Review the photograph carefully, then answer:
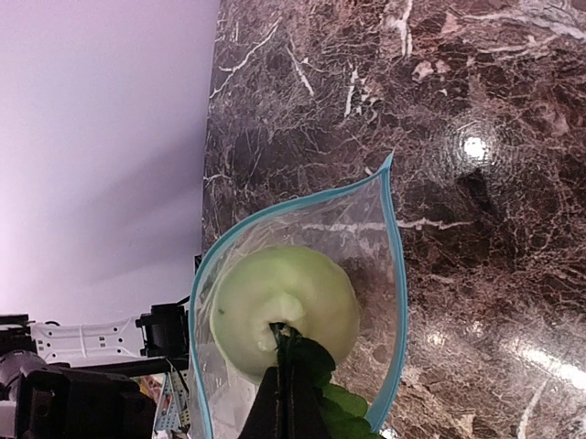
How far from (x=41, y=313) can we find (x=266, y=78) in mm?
674

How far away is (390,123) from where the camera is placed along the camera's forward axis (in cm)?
19.9

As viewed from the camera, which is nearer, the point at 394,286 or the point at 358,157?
the point at 394,286

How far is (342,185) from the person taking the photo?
0.25m

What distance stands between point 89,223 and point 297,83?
0.51 meters

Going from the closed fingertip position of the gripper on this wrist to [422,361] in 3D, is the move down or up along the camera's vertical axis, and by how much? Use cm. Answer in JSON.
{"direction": "down", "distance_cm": 4.2}

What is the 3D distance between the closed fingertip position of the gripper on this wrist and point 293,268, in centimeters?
3.7

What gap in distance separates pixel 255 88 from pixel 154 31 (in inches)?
13.67

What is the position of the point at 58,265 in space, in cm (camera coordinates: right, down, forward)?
(-48.1, 9.7, 54.2)

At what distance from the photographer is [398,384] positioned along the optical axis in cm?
19.6

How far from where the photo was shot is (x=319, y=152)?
0.27 m

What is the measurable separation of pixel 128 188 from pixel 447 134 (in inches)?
23.36

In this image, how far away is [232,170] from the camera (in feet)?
1.54

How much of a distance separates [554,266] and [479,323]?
54 mm

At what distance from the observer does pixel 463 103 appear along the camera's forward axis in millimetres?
148

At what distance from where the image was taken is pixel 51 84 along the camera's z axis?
45.7 centimetres

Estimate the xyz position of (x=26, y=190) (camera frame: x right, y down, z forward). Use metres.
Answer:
(-0.513, -0.058, 0.474)

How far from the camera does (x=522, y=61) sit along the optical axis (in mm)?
113

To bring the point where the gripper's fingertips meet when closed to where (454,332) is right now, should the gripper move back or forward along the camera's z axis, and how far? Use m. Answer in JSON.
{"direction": "forward", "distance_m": 0.066}

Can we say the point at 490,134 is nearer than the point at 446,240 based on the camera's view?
Yes

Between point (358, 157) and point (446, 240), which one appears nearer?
point (446, 240)

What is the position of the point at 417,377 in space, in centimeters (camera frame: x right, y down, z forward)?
(9.0, 10.7, 18.2)

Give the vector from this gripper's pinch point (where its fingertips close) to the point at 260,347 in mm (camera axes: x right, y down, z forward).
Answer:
(-8, -11, 1)

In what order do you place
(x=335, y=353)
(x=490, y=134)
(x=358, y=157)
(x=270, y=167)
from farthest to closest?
(x=270, y=167), (x=358, y=157), (x=490, y=134), (x=335, y=353)

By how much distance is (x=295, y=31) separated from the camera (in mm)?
293

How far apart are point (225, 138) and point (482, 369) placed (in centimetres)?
45.9

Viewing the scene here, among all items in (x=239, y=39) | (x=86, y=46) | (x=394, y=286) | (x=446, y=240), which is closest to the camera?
(x=446, y=240)
